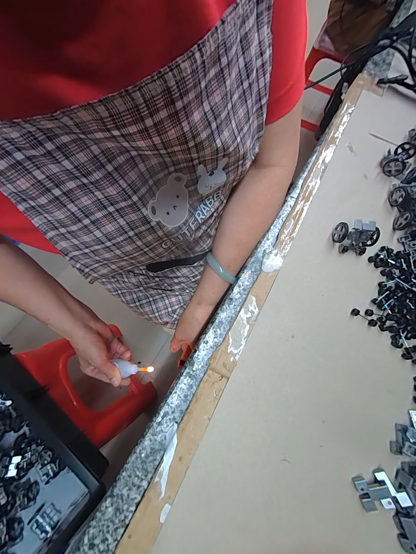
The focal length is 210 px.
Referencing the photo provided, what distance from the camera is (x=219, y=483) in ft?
0.713

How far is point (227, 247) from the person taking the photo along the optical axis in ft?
0.992

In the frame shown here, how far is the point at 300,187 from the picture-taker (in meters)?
0.331

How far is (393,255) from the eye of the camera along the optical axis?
0.289 m

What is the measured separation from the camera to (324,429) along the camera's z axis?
0.780ft

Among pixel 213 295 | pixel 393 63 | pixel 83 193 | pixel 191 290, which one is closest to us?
pixel 83 193

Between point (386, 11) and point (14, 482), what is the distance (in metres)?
1.630

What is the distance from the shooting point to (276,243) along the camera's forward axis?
300 millimetres

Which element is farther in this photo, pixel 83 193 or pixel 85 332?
pixel 85 332

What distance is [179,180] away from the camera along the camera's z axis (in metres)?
0.202

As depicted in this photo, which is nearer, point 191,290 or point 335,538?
point 335,538

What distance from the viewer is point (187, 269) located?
33.4 cm

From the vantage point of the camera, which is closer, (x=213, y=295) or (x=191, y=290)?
(x=213, y=295)

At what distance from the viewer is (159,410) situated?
9.54 inches

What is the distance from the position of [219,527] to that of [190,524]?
0.093ft

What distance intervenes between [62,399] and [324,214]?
26.07 inches

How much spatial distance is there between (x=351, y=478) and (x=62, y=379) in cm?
59.3

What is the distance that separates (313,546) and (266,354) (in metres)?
0.178

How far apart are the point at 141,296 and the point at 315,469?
0.314 m

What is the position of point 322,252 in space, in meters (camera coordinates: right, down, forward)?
(0.164, -0.035, 0.300)

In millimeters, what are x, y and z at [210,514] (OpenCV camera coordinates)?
(3, 237, 209)

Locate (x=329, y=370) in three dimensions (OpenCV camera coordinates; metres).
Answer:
(0.146, 0.113, 0.252)

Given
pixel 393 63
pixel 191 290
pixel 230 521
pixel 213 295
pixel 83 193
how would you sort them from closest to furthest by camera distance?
1. pixel 83 193
2. pixel 230 521
3. pixel 213 295
4. pixel 191 290
5. pixel 393 63
